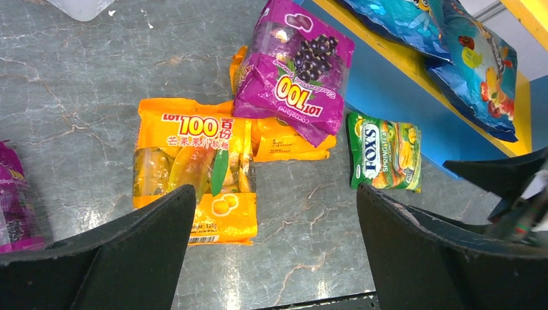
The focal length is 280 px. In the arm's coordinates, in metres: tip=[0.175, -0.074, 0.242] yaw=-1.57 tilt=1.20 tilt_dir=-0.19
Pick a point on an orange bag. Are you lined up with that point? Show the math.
Orange bag: pixel (192, 138)
Where the gripper would land if lowered straight down: (207, 212)
Gap right in the image ≈ -0.021 m
Gap up in the image ≈ 0.078 m
Image right, in the arm's axes = (cos(yaw), sin(yaw)) = (cos(-1.57), sin(-1.57)) = (0.001, -1.000)
Image up, in the arm's axes = (-sin(yaw), cos(yaw)) = (1.000, 0.001)
Move = gap right × image right + gap up × image up = -0.021 × (0.001, -1.000) + 0.078 × (1.000, 0.001) = (0.078, 0.021) m
New position = tip + move = (0.175, -0.074) + (0.078, 0.021) = (0.253, -0.053) m
Length of the move = √(0.078² + 0.021²) = 0.081 m
Lined up (within 0.02 m)? 0.081 ≥ 0.02, so no
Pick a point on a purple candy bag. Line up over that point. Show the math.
Purple candy bag: pixel (293, 77)
Where the gripper would land if lowered straight down: (207, 212)
Gap right in the image ≈ 0.080 m
Gap up in the image ≈ 0.155 m
Image right, in the arm's axes = (cos(yaw), sin(yaw)) = (cos(-1.57), sin(-1.57)) = (0.001, -1.000)
Image up, in the arm's axes = (-sin(yaw), cos(yaw)) = (1.000, 0.001)
Move = gap right × image right + gap up × image up = 0.080 × (0.001, -1.000) + 0.155 × (1.000, 0.001) = (0.155, -0.080) m
New position = tip + move = (0.175, -0.074) + (0.155, -0.080) = (0.330, -0.154) m
Length of the move = √(0.155² + (-0.080)²) = 0.174 m
Lined up to begin with (within 0.02 m)? 0.174 ≥ 0.02, so no
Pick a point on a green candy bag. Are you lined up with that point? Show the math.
Green candy bag: pixel (385, 140)
Where the gripper would land if lowered straight down: (207, 212)
Gap right in the image ≈ 0.316 m
Gap up in the image ≈ 0.138 m
Image right, in the arm's axes = (cos(yaw), sin(yaw)) = (cos(-1.57), sin(-1.57)) = (0.001, -1.000)
Image up, in the arm's axes = (-sin(yaw), cos(yaw)) = (1.000, 0.001)
Move = gap right × image right + gap up × image up = 0.316 × (0.001, -1.000) + 0.138 × (1.000, 0.001) = (0.138, -0.316) m
New position = tip + move = (0.175, -0.074) + (0.138, -0.316) = (0.313, -0.390) m
Length of the move = √(0.138² + (-0.316)²) = 0.345 m
Lined up (within 0.02 m)? 0.345 ≥ 0.02, so no
